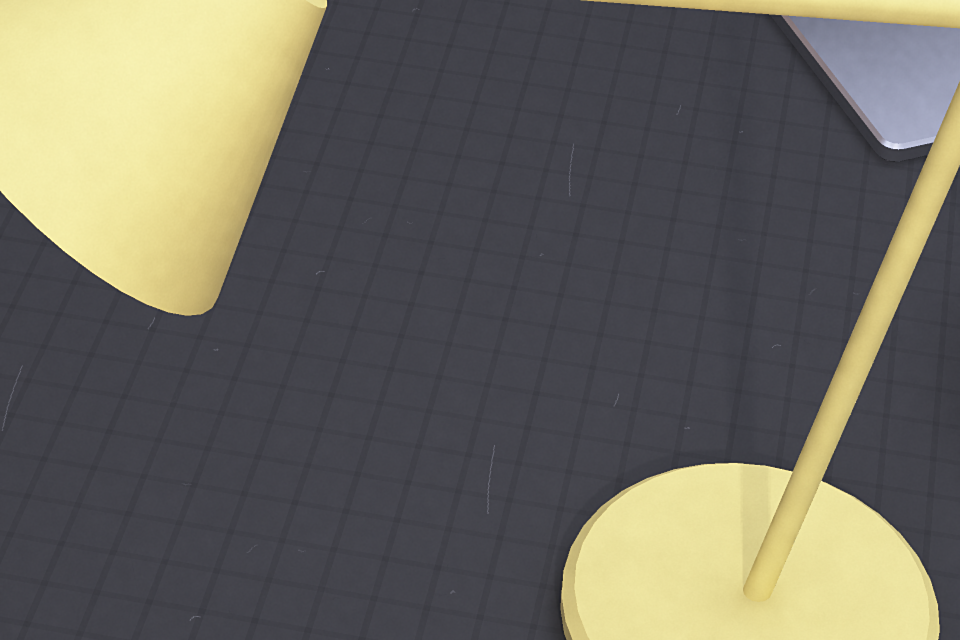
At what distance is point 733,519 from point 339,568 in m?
0.170

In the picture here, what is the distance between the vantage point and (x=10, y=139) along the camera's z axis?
68.0 centimetres

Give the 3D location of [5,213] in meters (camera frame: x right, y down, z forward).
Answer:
(-0.234, -0.052, 1.198)

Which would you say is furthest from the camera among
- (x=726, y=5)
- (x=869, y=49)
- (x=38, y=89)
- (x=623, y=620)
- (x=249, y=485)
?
(x=869, y=49)

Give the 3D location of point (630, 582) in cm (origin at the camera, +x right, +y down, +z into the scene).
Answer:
(6.3, 11.0, 101.7)

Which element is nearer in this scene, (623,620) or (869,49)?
(623,620)

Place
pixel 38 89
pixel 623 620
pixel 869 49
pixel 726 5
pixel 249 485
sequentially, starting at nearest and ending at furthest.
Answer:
1. pixel 38 89
2. pixel 726 5
3. pixel 623 620
4. pixel 249 485
5. pixel 869 49

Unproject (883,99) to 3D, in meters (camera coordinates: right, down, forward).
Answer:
(0.212, -0.116, 1.276)

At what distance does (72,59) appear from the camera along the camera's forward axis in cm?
68.7

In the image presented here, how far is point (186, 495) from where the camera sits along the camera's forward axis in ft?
3.499

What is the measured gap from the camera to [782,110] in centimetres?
128.5

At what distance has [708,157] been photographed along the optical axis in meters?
1.254

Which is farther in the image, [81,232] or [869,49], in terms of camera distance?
[869,49]

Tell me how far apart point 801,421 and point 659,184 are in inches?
6.91

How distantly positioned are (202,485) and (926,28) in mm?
501

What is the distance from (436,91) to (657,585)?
0.367 m

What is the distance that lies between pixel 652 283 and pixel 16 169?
1.790 ft

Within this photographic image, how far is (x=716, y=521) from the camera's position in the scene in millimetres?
1044

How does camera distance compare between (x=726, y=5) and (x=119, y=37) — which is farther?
(x=726, y=5)

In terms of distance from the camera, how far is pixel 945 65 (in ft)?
4.265

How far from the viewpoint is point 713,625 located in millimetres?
1002

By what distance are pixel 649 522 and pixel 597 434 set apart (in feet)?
0.242

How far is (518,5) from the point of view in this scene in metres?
1.344
